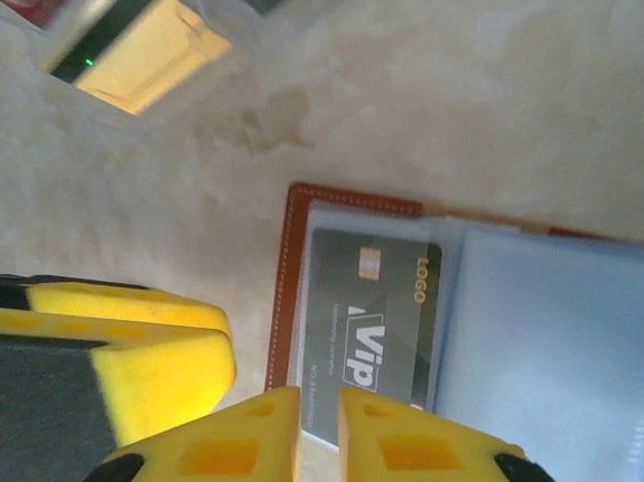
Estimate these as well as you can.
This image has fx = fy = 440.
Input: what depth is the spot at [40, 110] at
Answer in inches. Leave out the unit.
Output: 13.1
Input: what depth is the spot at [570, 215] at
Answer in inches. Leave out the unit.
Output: 5.2
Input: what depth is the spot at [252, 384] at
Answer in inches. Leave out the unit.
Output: 8.5
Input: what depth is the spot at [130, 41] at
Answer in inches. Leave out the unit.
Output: 7.9
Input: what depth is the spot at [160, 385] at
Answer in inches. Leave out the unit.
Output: 4.0
